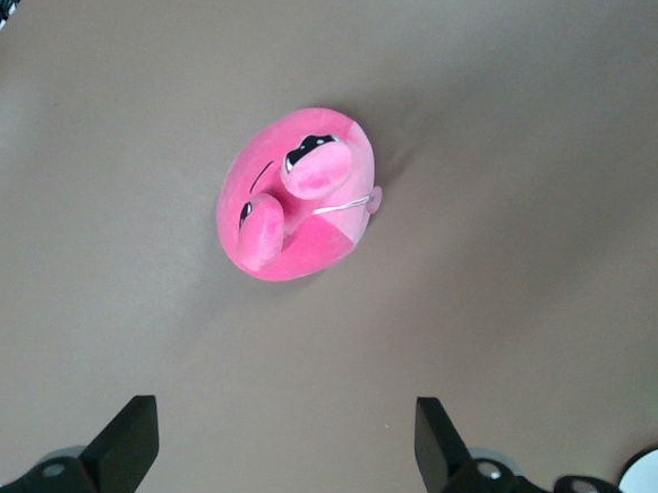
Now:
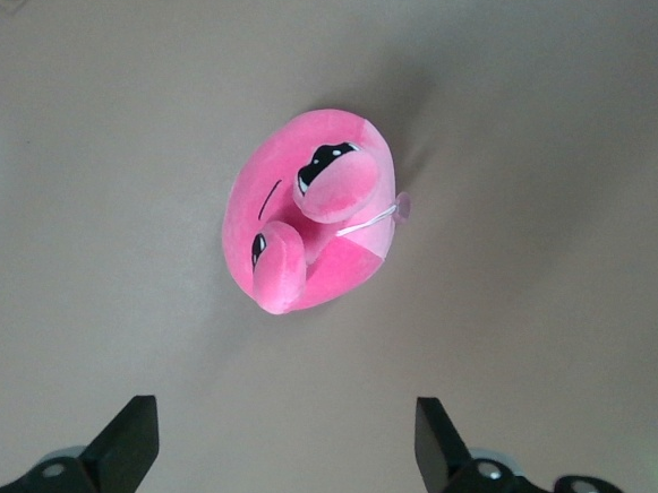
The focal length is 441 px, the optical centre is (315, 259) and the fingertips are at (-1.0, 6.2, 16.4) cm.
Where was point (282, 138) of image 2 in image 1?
[279, 128]
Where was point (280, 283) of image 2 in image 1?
[259, 241]
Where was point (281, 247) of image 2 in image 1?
[264, 212]
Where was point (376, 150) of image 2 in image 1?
[359, 148]
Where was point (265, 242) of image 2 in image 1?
[252, 208]
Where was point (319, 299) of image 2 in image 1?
[294, 270]
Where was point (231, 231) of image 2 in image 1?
[225, 202]
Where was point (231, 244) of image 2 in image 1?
[224, 214]
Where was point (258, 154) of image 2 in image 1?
[257, 139]
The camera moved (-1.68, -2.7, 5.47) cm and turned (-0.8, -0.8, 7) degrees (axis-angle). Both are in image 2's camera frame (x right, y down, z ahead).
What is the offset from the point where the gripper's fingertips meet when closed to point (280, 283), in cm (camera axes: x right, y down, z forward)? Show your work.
Match in image 1: (259, 241)
Lens distortion: small
Corrected for the turn = (259, 241) rotated by (0.8, 0.8, -7) degrees = (263, 241)
Parallax in y = 241 - 283 = -42 px
Pixels from centre = 241 - 259 = -18 px
Depth = (focal length * move down - pixels from centre * move ahead) / parallax = (441 * (-2.7) - (-18) * 5.47) / (-42) = (-1190.7 - (-98.46)) / (-42) = -1092.24 / (-42) = 26.0 cm
Right of the camera = (x - centre x) * depth / focal length = (280 - 315) * 26.0 / 441 = -2.1 cm
Down from the camera = (y - centre y) * depth / focal length = (283 - 259) * 26.0 / 441 = 1.4 cm
From the fingertips = (right, down, depth) - fingertips = (-2.1, 1.4, 26.0) - (-1.0, 6.2, 16.4) = (-1.1, -4.8, 9.6) cm
Would the fingertips close on that exact spot? no
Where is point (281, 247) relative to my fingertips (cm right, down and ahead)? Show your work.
Match in image 1: (264, 212)
Lens distortion: small
Corrected for the turn = (264, 212) rotated by (0.8, 0.8, -7) degrees = (264, 212)
Parallax in y = 212 - 247 = -35 px
Pixels from centre = 212 - 259 = -47 px
Depth = (focal length * move down - pixels from centre * move ahead) / parallax = (441 * (-2.7) - (-47) * 5.47) / (-35) = (-1190.7 - (-257.09)) / (-35) = -933.61 / (-35) = 26.7 cm
Right of the camera = (x - centre x) * depth / focal length = (281 - 315) * 26.7 / 441 = -2.1 cm
Down from the camera = (y - centre y) * depth / focal length = (247 - 259) * 26.7 / 441 = -0.7 cm
From the fingertips = (right, down, depth) - fingertips = (-2.1, -0.7, 26.7) - (-1.0, 6.2, 16.4) = (-1.1, -6.9, 10.3) cm
Would the fingertips close on that exact spot? no
